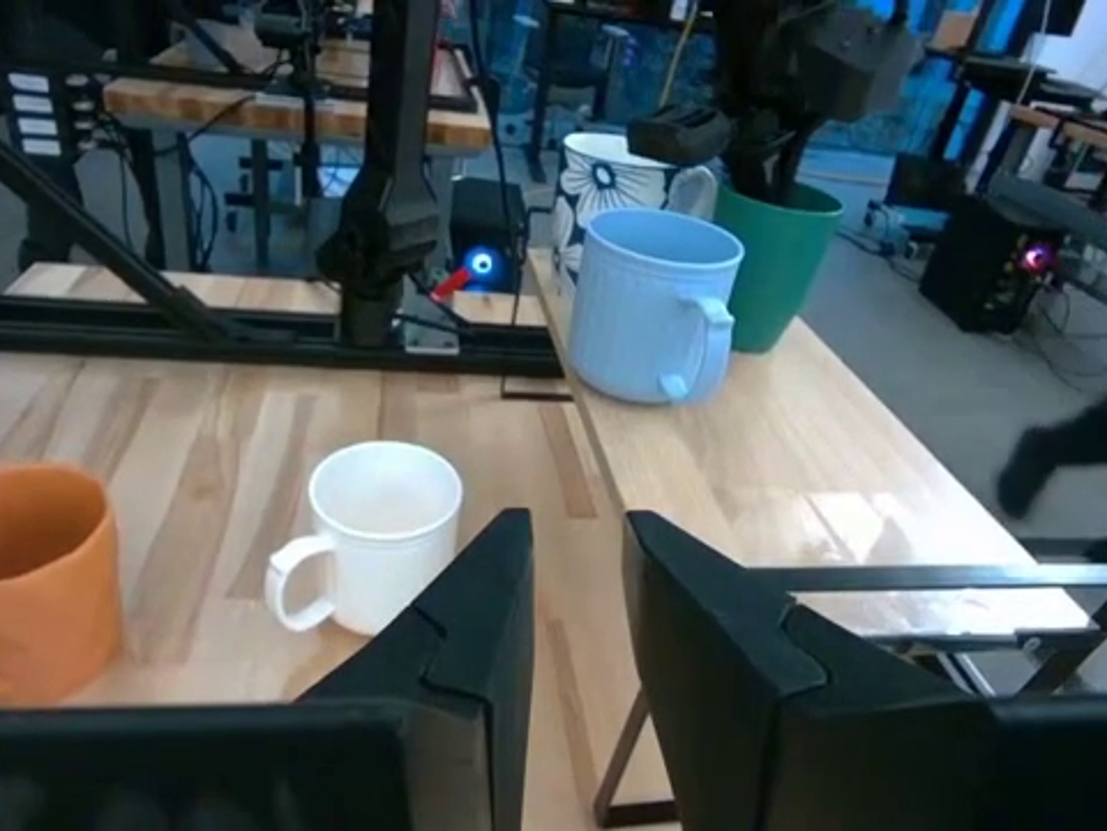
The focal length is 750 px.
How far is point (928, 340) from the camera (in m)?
3.115
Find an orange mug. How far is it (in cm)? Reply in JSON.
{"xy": [8, 543], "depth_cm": 38.6}
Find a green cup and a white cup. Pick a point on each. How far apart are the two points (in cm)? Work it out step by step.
Green cup: pixel (787, 234), depth ≈ 48.2 cm
White cup: pixel (381, 485), depth ≈ 46.4 cm
Gap across the image ≈ 30.3 cm
Depth gap = 48.2 - 46.4 = 1.8 cm
Straight-line distance = √(gap across the image² + depth gap²) = √(30.3² + 1.8²) = 30.4 cm
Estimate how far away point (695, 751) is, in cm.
8.0
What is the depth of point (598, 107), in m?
4.513
